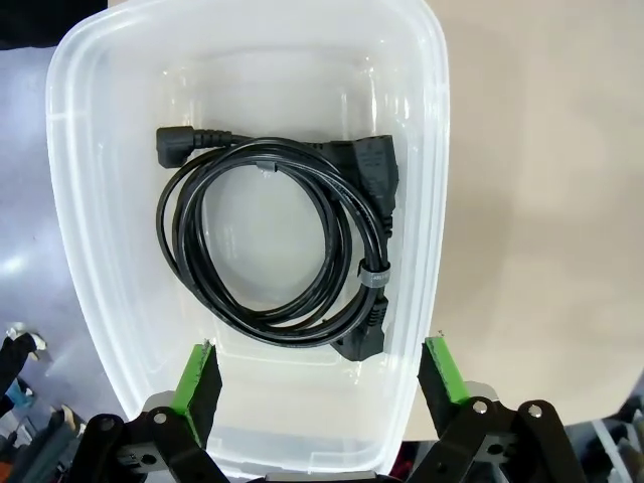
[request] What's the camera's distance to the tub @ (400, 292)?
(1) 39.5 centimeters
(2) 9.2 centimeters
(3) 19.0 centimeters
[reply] 3
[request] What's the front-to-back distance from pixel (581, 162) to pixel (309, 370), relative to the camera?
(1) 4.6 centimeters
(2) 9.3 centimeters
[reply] 2
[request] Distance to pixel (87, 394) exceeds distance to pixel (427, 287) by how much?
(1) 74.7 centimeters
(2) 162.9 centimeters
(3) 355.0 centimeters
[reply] 2
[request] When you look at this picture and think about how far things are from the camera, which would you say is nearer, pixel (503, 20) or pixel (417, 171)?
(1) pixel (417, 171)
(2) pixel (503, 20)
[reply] 1
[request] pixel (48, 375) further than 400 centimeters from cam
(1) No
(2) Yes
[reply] 1
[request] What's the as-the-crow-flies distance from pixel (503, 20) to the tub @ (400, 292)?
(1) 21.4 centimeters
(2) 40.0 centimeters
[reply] 1
